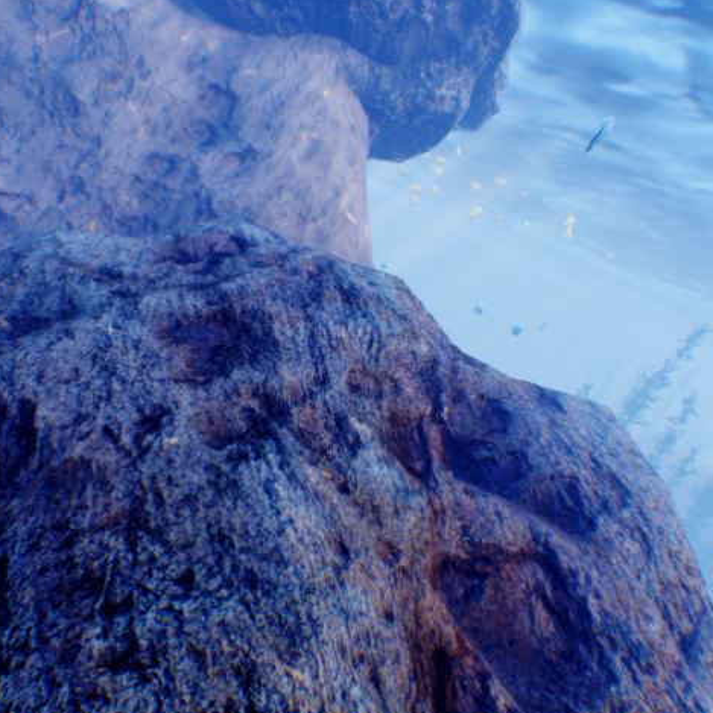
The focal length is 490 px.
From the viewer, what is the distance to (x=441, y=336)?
5109mm

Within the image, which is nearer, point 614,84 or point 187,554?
point 187,554

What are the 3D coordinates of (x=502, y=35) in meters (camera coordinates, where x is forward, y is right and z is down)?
(9.29, 2.68, -5.97)

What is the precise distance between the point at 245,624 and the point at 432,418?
232 cm

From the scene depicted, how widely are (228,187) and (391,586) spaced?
22.3 feet

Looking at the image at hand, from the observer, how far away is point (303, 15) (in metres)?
8.50

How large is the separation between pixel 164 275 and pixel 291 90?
5534mm

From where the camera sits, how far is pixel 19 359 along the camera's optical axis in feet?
10.6

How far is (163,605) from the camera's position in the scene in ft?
6.16

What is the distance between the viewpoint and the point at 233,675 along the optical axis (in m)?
1.65

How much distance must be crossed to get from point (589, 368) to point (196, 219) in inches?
1832

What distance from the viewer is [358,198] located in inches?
348

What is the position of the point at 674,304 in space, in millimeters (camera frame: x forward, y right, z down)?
(43258, 26737, -4381)

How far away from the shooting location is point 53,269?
4.29 metres

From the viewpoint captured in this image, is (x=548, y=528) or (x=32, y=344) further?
(x=548, y=528)

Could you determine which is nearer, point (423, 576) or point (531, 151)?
point (423, 576)

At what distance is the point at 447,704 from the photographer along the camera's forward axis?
2.44 meters

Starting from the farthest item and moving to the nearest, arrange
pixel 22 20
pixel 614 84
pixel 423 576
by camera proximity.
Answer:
pixel 614 84, pixel 22 20, pixel 423 576

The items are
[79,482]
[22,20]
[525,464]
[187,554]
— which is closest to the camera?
[187,554]

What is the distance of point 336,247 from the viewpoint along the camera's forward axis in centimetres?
847

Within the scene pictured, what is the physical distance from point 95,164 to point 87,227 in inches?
39.4

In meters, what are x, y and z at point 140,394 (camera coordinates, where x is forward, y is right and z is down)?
(3.04, -1.40, 0.24)

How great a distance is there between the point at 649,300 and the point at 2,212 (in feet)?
168
